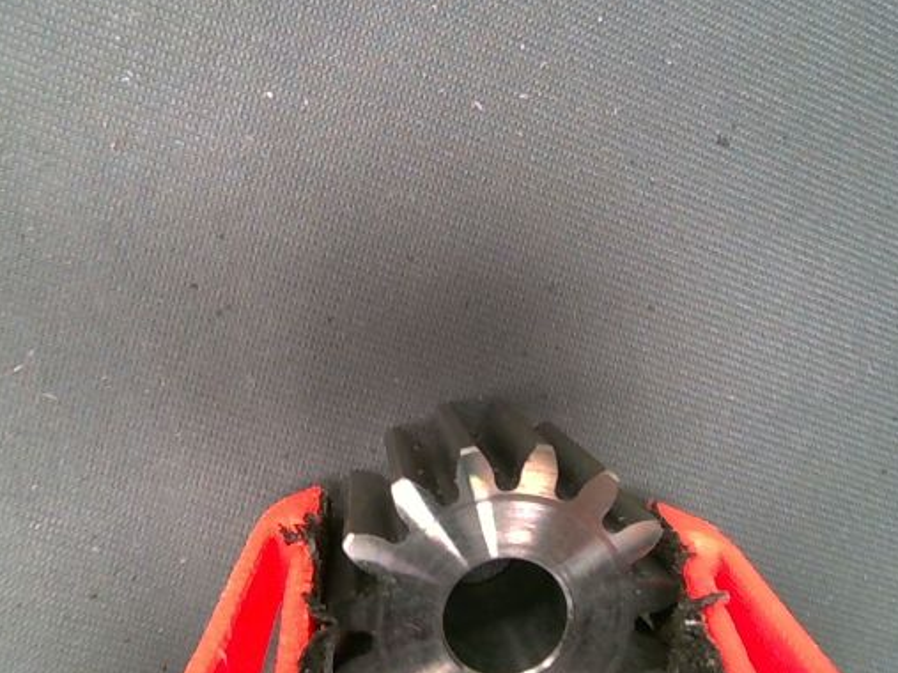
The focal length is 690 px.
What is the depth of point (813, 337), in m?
0.114
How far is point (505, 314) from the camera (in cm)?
10.6
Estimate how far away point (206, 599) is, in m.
0.104
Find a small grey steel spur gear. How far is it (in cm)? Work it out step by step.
Pixel: (503, 546)
Edge pixels: (370, 584), (673, 597)
Size in the image = √((673 - 370)² + (597 - 584)²) = 303 px
Real size ≈ 3.6 cm
Distance = focal length × real size / size in the image = 690 × 3.6 / 303 = 8.2 cm
